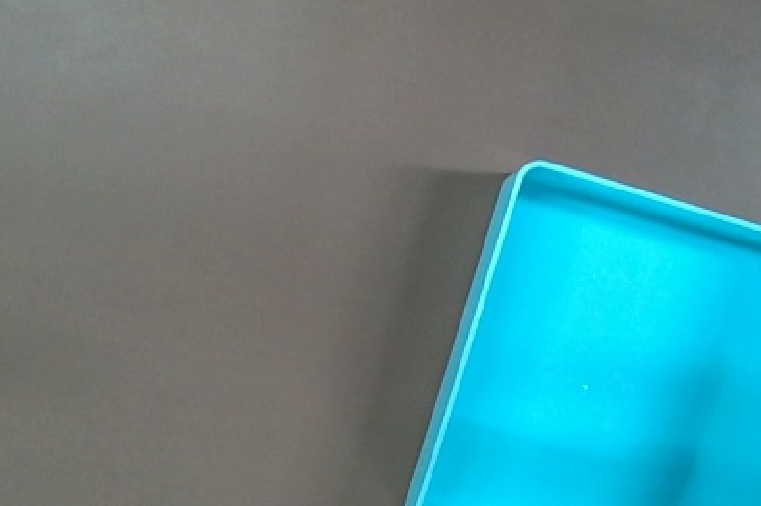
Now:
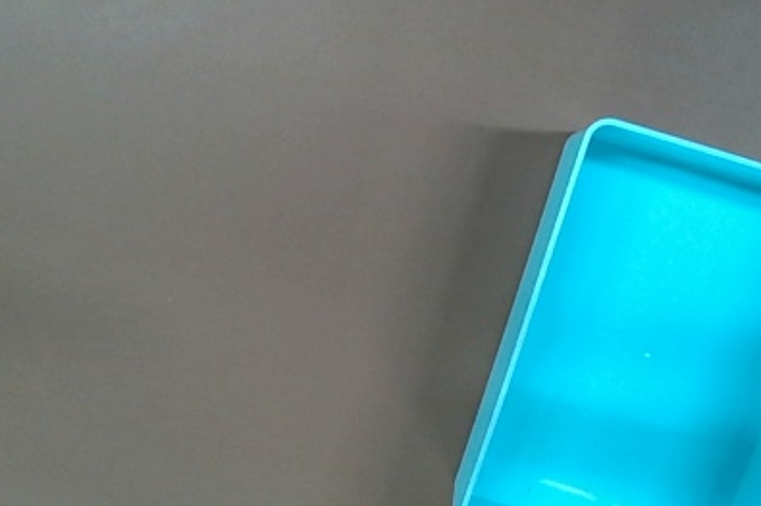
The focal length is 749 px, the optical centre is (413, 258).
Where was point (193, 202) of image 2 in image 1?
[140, 242]
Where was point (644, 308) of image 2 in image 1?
[580, 341]
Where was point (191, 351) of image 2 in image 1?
[137, 389]
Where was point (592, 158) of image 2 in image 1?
[526, 198]
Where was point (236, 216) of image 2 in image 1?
[182, 255]
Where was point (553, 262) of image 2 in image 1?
[493, 298]
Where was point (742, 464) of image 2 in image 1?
[677, 491]
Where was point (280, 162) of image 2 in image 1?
[226, 203]
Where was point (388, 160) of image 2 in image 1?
[332, 200]
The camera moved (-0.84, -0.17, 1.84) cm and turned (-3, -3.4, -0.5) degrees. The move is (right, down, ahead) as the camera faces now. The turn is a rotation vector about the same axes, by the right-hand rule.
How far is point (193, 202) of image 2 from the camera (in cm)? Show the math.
Match in image 1: (140, 242)
Lens distortion: small
With the camera's turn undone = (140, 242) rotated by (3, 3.4, 0.5) degrees = (189, 201)
Parallax in x = 189 - 193 = -4 px, too small to triangulate
Depth: about 56.1 cm
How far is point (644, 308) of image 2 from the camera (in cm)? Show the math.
Match in image 1: (580, 341)
Lens distortion: small
With the camera's turn undone = (580, 341) rotated by (3, 3.4, 0.5) degrees = (626, 304)
Parallax in x = 626 - 644 = -18 px
Pixels from centre = 626 - 413 = 213 px
Depth = (focal length * move right - pixels from centre * move ahead) / parallax = (749 * (-0.84) - 213 * 1.84) / (-18) = (-629.16 - 391.92) / (-18) = -1021.08 / (-18) = 56.7 cm
